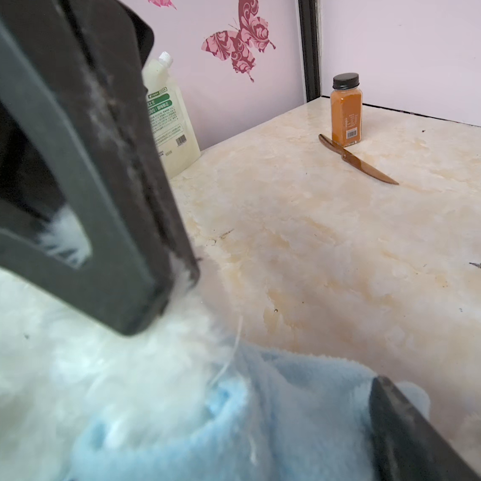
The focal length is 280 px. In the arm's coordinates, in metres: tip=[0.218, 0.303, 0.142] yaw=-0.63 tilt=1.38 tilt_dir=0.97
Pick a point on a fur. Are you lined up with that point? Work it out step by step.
Fur: at (2, 370)
Going straight down, the gripper lands: below the picture
Error right in the picture ≈ -0.069 m
Error up in the picture ≈ -0.003 m
Picture right, in the arm's axes = (cos(yaw), sin(yaw)) = (cos(-0.63), sin(-0.63)) = (0.808, -0.589)
Picture up, in the arm's axes = (-sin(yaw), cos(yaw)) = (0.589, 0.808)
Move = error right * picture right + error up * picture up = -0.069 * (0.808, -0.589) + (-0.003) * (0.589, 0.808) = (-0.058, 0.038) m
Goal = tip + move = (0.218, 0.303) + (-0.058, 0.038) = (0.160, 0.341) m
Length of the move = sqrt((-0.058)^2 + 0.038^2) = 0.069 m
Lined up (within 0.02 m)? 0.069 >= 0.02, so no
